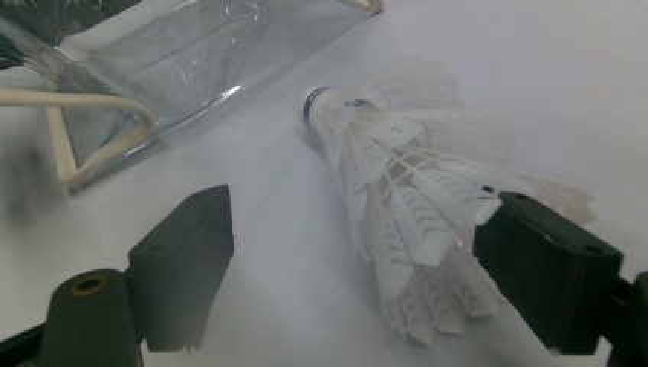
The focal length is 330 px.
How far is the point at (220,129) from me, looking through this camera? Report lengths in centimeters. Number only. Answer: 20.7
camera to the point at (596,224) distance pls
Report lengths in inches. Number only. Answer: 4.7
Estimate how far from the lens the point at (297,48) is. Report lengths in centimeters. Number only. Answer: 24.1
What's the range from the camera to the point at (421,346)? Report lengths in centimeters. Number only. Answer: 11.1
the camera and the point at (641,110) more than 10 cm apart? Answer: yes
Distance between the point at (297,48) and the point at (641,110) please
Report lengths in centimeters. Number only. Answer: 19.6
